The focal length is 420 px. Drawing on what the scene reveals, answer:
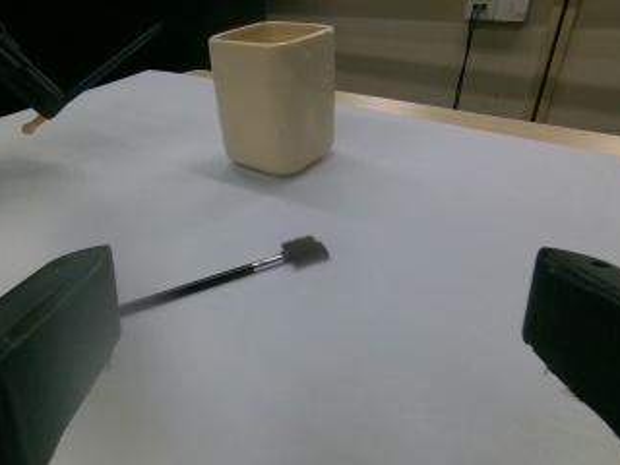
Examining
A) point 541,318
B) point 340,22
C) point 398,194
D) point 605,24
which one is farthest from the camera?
point 340,22

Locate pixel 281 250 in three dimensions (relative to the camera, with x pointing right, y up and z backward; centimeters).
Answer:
(-1.9, -1.2, -28.3)

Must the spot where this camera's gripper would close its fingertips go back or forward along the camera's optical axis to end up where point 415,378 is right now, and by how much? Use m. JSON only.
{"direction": "forward", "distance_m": 0.088}

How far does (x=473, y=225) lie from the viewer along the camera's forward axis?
11.81 inches

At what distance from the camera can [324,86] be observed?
34.4 cm

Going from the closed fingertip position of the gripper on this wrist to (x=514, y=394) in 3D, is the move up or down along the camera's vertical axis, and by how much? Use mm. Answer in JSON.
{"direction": "down", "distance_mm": 66}

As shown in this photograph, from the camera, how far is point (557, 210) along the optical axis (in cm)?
31.3

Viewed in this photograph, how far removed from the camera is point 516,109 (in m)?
1.42

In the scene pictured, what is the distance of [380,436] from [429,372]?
1.63 inches

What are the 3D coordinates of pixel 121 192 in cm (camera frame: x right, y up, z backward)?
(-16.4, 3.5, -35.4)

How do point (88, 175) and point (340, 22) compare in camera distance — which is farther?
point (340, 22)

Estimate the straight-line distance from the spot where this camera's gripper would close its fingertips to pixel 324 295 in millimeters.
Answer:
138

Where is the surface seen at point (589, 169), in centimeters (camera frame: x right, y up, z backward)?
(23.0, 5.2, -36.0)

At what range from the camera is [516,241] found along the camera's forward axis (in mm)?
284

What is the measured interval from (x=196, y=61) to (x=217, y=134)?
0.85 metres

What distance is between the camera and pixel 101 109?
0.54m

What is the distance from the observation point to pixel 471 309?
9.28 inches

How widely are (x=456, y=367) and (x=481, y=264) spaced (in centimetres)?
8.4

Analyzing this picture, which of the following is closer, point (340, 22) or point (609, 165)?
point (609, 165)

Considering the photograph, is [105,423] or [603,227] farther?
[603,227]

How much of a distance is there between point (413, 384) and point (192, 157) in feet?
0.99

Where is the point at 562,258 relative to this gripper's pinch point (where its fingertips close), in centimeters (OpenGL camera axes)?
(4.5, 0.1, 3.3)

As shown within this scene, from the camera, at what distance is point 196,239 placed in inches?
11.66

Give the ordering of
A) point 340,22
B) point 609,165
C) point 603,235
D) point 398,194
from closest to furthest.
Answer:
point 603,235 → point 398,194 → point 609,165 → point 340,22

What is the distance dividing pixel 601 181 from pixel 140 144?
16.68 inches

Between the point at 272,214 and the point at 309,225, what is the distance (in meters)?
0.03

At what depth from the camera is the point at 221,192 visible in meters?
0.35
